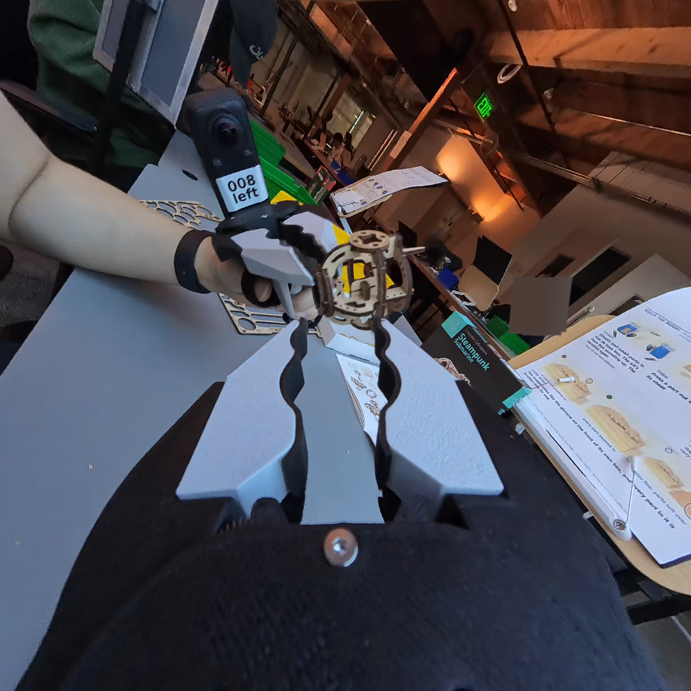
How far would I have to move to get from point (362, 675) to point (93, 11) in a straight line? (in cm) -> roughly 131.4 cm
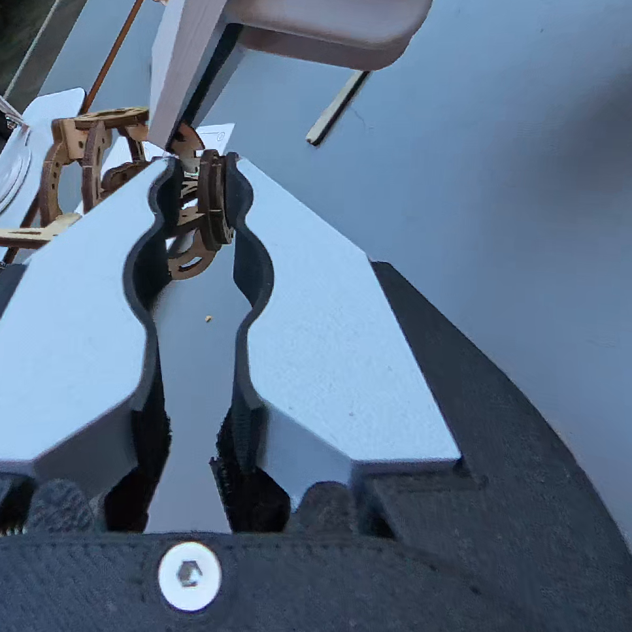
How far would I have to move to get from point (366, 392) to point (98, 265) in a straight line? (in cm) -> roughly 5.0 cm
